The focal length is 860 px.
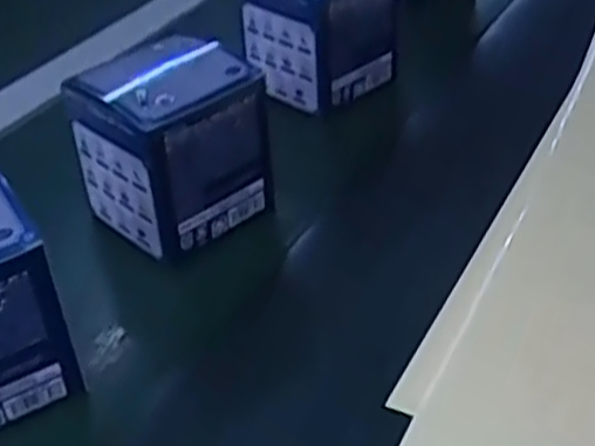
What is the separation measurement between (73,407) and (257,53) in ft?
1.01

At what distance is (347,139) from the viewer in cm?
64.5

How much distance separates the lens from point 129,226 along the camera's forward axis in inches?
19.27

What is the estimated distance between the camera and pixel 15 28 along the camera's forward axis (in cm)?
138.3

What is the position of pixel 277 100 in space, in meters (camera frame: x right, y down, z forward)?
(-0.015, -0.089, 0.625)

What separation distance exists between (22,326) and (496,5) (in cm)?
62.9

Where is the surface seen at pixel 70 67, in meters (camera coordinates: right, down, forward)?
(-0.182, -0.125, 0.690)

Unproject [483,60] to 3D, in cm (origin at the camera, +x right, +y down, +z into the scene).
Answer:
(17.7, -15.5, 82.5)

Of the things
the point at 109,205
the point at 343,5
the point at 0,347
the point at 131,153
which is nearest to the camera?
the point at 0,347

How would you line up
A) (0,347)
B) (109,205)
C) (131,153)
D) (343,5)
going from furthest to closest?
1. (343,5)
2. (109,205)
3. (131,153)
4. (0,347)

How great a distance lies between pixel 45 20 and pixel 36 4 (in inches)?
1.13

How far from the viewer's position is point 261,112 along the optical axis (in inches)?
18.55

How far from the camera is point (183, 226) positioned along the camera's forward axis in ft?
1.54

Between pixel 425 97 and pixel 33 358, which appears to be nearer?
pixel 33 358

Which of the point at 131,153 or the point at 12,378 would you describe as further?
the point at 131,153

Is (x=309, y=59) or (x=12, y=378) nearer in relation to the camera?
(x=12, y=378)

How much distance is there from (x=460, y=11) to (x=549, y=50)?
3.48 inches

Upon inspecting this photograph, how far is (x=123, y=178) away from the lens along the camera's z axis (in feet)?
1.52

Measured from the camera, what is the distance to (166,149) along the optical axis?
437 mm

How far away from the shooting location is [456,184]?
97.5cm

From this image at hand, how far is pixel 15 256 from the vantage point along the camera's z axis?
0.35m

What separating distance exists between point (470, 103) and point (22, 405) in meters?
0.61

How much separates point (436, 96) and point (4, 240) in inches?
24.00
